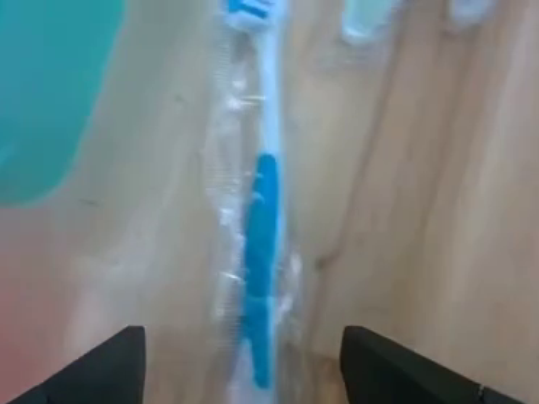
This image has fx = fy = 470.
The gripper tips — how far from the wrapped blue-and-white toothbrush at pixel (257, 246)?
31 mm.
